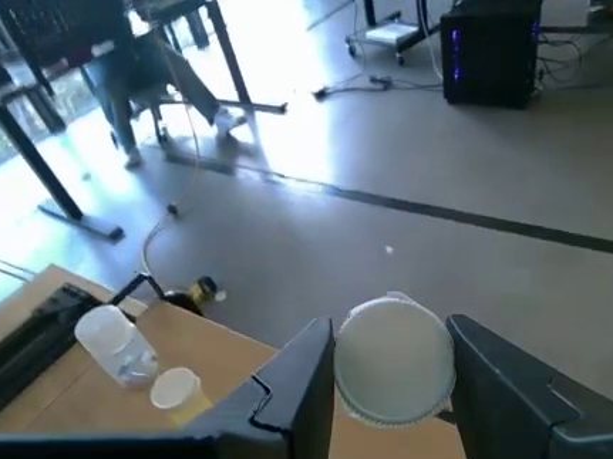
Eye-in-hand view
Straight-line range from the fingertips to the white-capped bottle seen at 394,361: 0.014 m.
